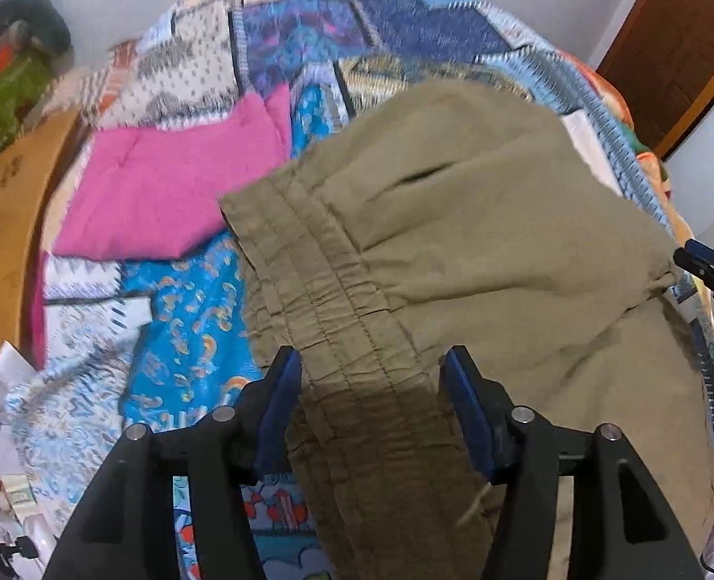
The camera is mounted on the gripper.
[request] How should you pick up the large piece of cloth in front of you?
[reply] Pinch a fold and lift gently
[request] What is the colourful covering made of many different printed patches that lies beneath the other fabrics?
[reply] It is a patchwork bedspread.
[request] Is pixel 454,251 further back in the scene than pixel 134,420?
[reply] no
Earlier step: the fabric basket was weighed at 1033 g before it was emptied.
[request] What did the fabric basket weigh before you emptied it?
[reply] The fabric basket weighed 1033 g before it was emptied.
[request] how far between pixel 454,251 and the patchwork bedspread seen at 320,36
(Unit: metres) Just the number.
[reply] 0.392
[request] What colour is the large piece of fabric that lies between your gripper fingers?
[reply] Olive brown
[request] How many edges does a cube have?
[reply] A cube has twelve edges.
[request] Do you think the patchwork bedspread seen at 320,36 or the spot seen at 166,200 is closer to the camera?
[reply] spot seen at 166,200
